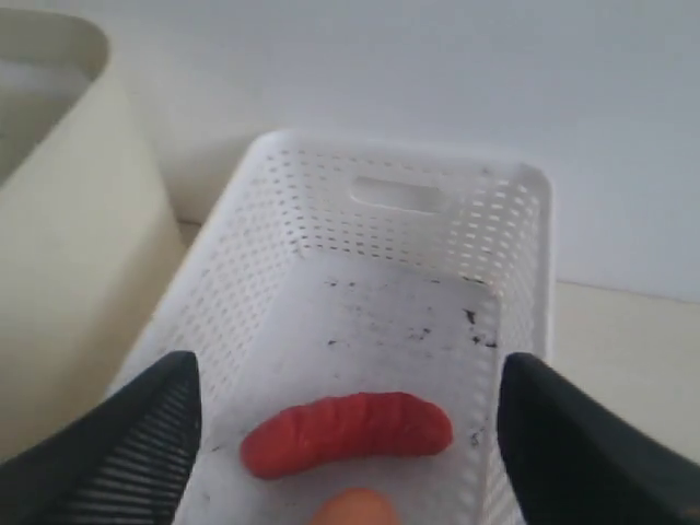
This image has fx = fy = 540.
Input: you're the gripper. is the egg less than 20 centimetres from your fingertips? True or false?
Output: True
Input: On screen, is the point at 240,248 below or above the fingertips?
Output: Above
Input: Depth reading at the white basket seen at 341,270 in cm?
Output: About 32.2 centimetres
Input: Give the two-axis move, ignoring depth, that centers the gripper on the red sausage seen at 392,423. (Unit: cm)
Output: 1.9 centimetres to the right, 8.5 centimetres down
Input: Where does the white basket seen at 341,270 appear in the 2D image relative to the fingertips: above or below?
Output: Above
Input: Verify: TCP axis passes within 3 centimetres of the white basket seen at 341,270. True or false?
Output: False
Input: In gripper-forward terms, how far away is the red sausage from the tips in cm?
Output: About 9.4 centimetres
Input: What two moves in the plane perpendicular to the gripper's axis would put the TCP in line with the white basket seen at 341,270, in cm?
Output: 0.3 centimetres to the left, 5.5 centimetres down
